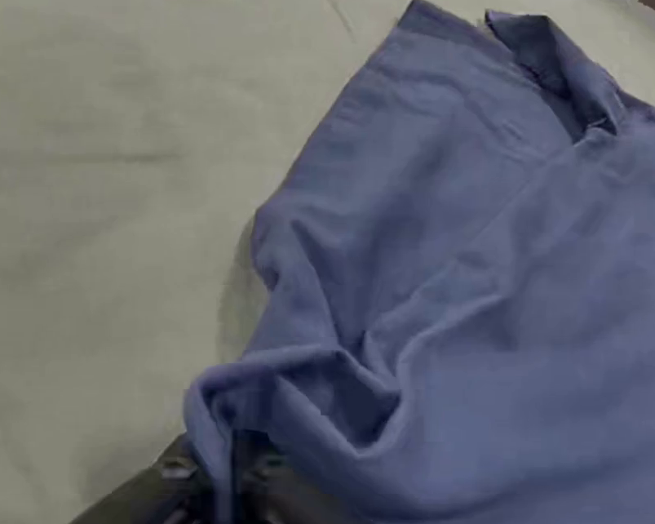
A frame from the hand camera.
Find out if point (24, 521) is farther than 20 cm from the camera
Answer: Nope.
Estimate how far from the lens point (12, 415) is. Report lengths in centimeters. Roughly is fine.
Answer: About 11 cm from the camera.
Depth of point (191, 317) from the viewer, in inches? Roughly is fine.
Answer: Somewhere near 6 in.
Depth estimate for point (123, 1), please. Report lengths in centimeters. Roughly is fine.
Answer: That's 29 cm.
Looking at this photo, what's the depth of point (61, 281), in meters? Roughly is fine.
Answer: Point (61, 281) sits about 0.15 m away.
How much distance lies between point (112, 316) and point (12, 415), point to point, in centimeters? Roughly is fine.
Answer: The distance is about 5 cm.
